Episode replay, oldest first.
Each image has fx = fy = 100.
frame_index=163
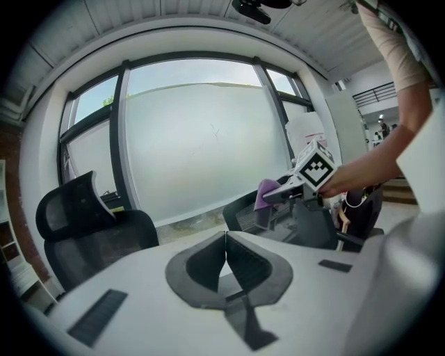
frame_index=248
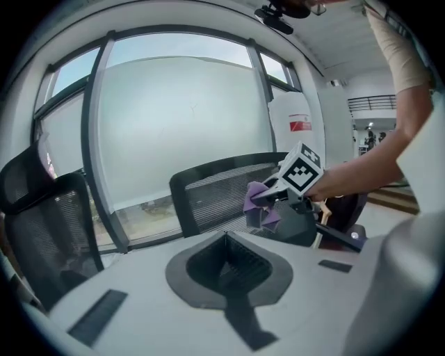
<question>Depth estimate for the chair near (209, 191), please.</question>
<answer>29.9 cm</answer>
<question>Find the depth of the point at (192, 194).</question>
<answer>27.8 cm</answer>
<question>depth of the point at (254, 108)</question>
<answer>101.7 cm</answer>
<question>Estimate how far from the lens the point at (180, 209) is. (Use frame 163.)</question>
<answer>85.8 cm</answer>
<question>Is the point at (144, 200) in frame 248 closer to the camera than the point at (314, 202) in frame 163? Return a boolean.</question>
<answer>false</answer>
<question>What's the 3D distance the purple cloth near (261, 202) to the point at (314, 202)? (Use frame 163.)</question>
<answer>14.0 cm</answer>
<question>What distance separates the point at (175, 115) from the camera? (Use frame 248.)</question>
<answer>73.0 cm</answer>
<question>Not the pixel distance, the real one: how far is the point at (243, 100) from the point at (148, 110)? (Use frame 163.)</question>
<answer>97.3 cm</answer>
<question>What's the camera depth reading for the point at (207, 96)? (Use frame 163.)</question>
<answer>90.6 cm</answer>
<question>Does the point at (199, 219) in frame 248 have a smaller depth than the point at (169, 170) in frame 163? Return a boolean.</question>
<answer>true</answer>
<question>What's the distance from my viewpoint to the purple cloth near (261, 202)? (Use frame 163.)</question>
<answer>28.9 cm</answer>
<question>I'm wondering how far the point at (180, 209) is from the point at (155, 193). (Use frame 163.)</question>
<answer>25.7 cm</answer>
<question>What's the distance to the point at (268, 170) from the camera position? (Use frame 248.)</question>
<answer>38.6 cm</answer>
